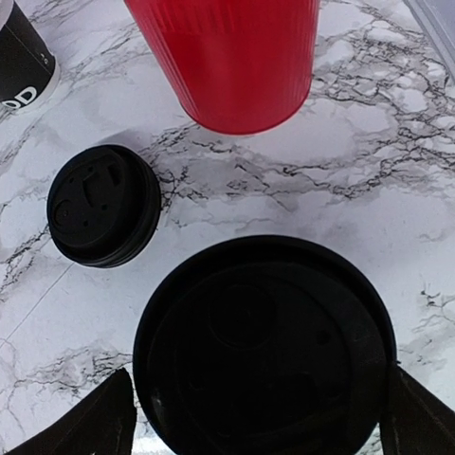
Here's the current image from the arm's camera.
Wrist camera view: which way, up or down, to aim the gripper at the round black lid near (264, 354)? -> Up.
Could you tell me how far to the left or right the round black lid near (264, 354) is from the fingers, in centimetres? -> 0.2 cm right.
